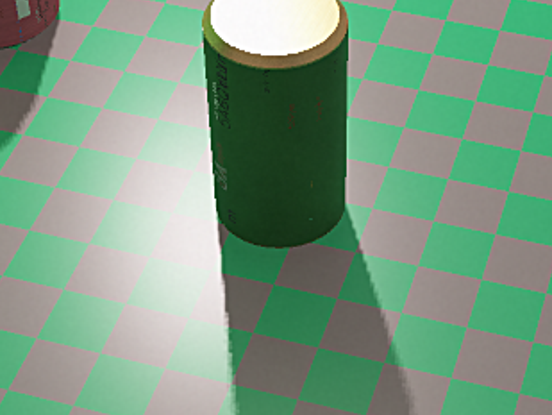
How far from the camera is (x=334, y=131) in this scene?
28.02 inches

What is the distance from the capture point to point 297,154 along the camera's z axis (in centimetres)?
70.5

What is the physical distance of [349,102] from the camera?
0.830m

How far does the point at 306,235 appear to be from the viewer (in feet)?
2.444

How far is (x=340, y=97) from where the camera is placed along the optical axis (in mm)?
702

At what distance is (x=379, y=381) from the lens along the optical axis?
0.692m
